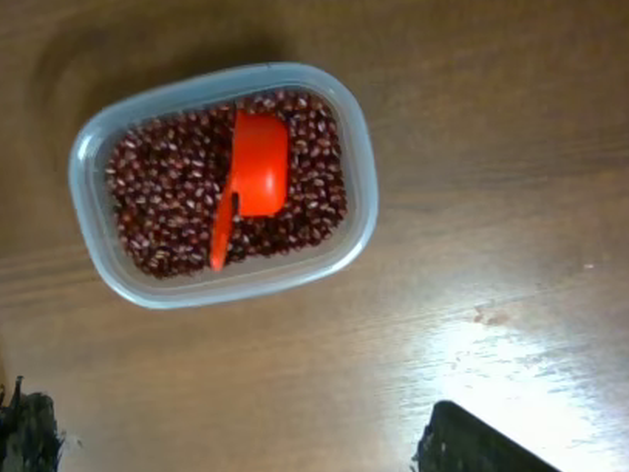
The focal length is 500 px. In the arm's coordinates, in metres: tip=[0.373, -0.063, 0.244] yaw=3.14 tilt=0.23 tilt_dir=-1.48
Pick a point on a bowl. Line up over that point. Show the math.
Bowl: pixel (261, 276)
Spot straight below the gripper: (255, 229)
Error right in the picture ≈ 0.004 m
Error up in the picture ≈ -0.022 m
Picture right, in the arm's axes = (cos(yaw), sin(yaw)) = (cos(3.14), sin(3.14)) = (-1.000, 0.002)
Picture up, in the arm's axes = (-sin(yaw), cos(yaw)) = (-0.002, -1.000)
Move = error right × picture right + error up × picture up = 0.004 × (-1.000, 0.002) + (-0.022) × (-0.002, -1.000) = (-0.004, 0.022) m
New position = tip + move = (0.373, -0.063) + (-0.004, 0.022) = (0.369, -0.041) m
Distance to move = √((-0.004)² + 0.022²) = 0.022 m
Lined up already (within 0.02 m)? 0.022 ≥ 0.02, so no
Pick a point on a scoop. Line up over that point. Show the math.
Scoop: pixel (258, 167)
Spot straight below the gripper: (255, 229)
Error right in the picture ≈ 0.002 m
Error up in the picture ≈ 0.038 m
Picture right, in the arm's axes = (cos(yaw), sin(yaw)) = (cos(3.14), sin(3.14)) = (-1.000, 0.002)
Picture up, in the arm's axes = (-sin(yaw), cos(yaw)) = (-0.002, -1.000)
Move = error right × picture right + error up × picture up = 0.002 × (-1.000, 0.002) + 0.038 × (-0.002, -1.000) = (-0.002, -0.038) m
New position = tip + move = (0.373, -0.063) + (-0.002, -0.038) = (0.371, -0.101) m
Distance to move = √((-0.002)² + (-0.038)²) = 0.038 m
Lined up already (within 0.02 m)? 0.038 ≥ 0.02, so no
